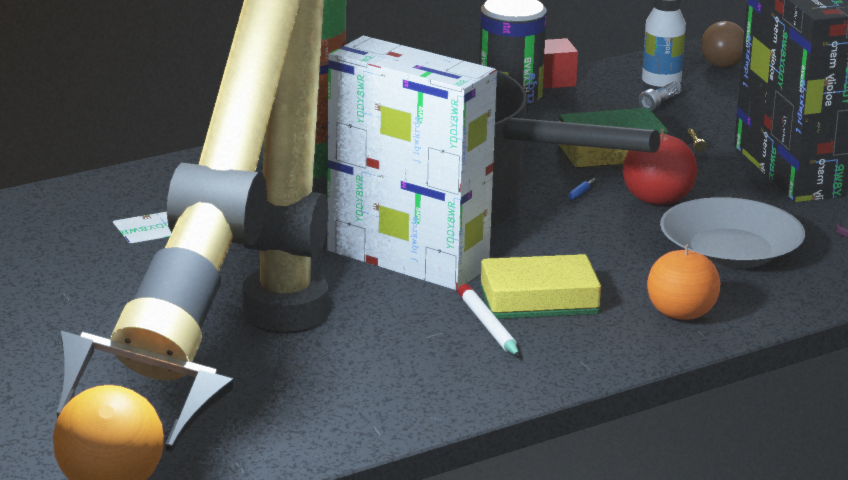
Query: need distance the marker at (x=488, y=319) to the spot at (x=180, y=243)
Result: About 0.41 meters.
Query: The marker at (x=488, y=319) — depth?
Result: About 2.12 meters.
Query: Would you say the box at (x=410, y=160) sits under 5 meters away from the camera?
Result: Yes.
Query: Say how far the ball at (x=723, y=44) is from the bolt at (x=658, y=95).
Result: About 0.15 meters.
